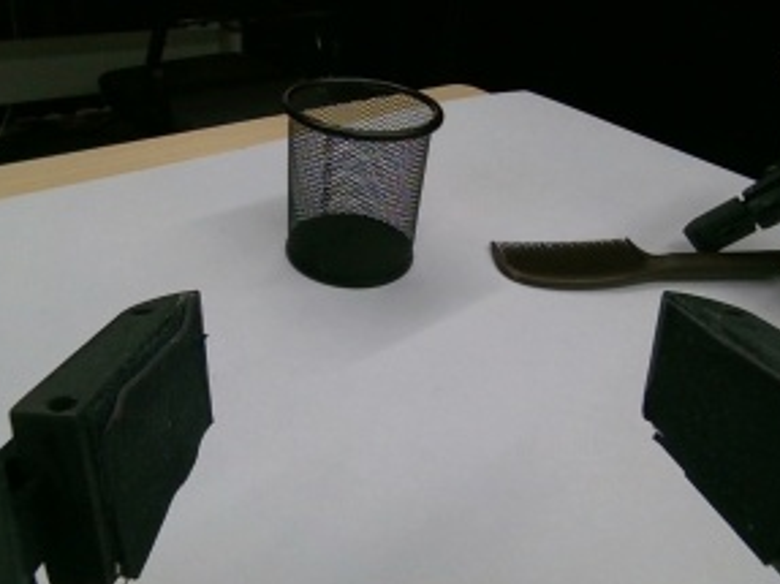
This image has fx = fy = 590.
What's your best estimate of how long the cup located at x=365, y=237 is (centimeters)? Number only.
12.7
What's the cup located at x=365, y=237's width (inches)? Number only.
3.0
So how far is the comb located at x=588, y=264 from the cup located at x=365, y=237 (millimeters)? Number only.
158
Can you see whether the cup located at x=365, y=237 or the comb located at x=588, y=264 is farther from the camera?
comb
